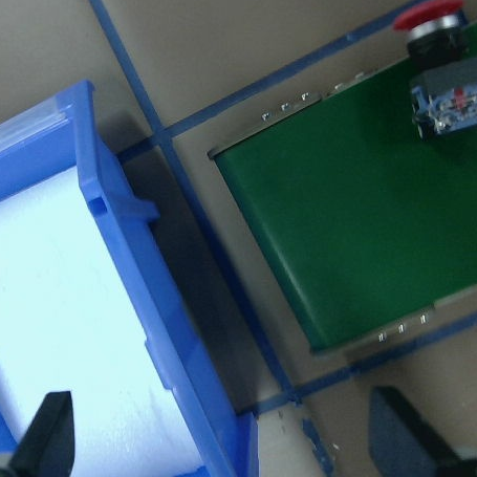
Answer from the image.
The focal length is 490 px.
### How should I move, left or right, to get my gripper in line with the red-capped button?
Right.

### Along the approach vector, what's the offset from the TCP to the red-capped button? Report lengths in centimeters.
13.4 centimeters.

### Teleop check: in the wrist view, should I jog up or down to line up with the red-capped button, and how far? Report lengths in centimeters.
Up: 16.9 centimeters.

